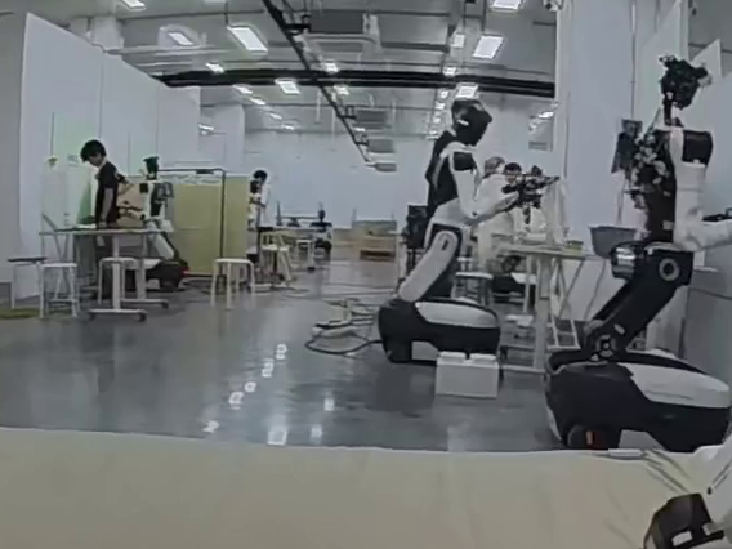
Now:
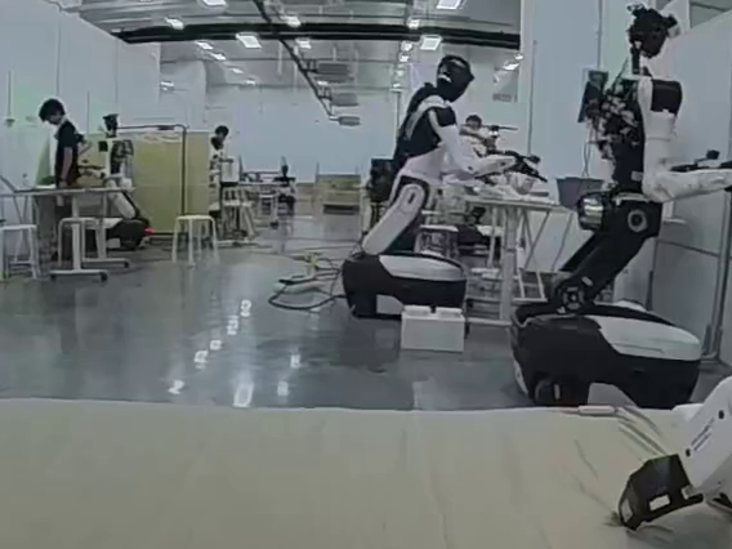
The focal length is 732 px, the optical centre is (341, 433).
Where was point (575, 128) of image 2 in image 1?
[609, 178]
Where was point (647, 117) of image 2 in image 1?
[679, 168]
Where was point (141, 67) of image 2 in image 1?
[181, 111]
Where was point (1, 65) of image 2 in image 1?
[44, 104]
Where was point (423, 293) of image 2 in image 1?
[458, 339]
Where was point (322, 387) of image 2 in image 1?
[357, 429]
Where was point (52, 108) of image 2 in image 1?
[93, 149]
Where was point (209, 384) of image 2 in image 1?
[244, 424]
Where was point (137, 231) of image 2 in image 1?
[175, 272]
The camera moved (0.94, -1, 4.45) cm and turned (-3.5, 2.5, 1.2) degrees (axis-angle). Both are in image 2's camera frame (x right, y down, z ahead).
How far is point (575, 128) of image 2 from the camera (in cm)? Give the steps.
Match in image 1: (609, 178)
Lens distortion: too large to triangulate
Depth ≈ 526.7 cm
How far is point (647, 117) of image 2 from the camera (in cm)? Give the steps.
Match in image 1: (679, 168)
Lens distortion: too large to triangulate
Depth ≈ 221.6 cm
